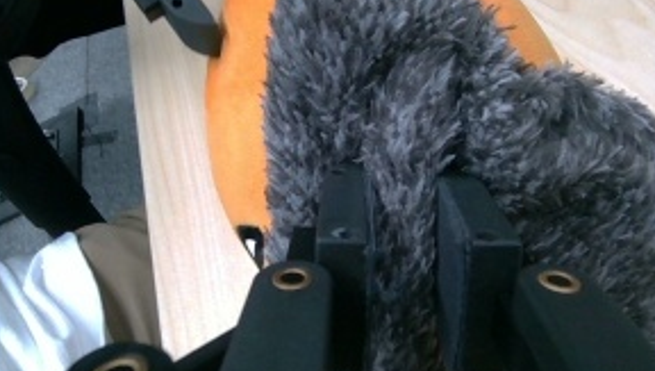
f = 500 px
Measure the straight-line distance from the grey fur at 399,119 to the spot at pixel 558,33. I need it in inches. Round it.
approx. 7 inches
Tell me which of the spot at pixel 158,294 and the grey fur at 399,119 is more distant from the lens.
the spot at pixel 158,294
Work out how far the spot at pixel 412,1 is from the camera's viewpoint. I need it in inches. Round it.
approx. 3 inches
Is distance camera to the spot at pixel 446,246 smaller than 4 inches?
yes
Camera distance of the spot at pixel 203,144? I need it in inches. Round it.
approx. 10 inches
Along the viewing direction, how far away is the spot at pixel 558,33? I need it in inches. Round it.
approx. 9 inches
